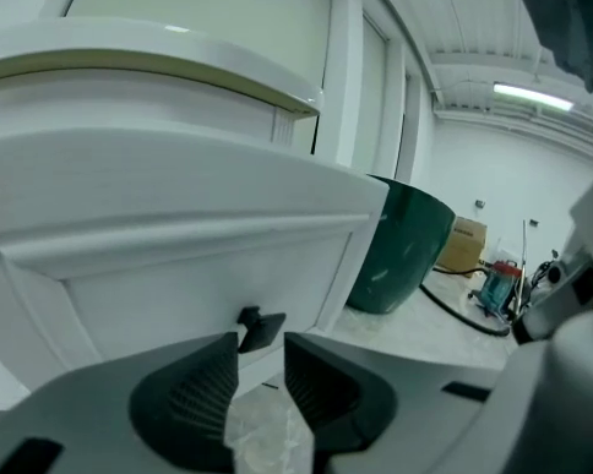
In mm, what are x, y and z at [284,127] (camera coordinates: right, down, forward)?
(-16, -195, 305)

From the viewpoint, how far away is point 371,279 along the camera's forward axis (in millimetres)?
865

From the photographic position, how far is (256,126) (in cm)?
26.9

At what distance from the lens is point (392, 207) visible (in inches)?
24.97

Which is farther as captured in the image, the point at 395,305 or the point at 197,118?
the point at 395,305

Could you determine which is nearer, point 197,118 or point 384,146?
point 197,118

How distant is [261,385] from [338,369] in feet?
1.966

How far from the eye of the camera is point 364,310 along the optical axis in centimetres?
96.3

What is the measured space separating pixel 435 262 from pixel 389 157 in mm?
1365

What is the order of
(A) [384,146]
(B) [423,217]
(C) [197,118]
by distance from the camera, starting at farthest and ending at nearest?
(A) [384,146]
(B) [423,217]
(C) [197,118]

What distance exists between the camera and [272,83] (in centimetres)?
22.1

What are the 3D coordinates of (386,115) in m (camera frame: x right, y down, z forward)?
(0.938, -1.218, 1.645)

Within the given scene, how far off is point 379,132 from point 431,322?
5.664ft

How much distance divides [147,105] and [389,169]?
1.998 meters

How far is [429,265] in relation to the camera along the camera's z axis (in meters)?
0.729

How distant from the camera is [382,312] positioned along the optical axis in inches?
37.77

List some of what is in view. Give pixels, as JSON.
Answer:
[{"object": "white drawer", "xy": [170, 261]}]

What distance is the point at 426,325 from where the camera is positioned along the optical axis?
94.0 centimetres
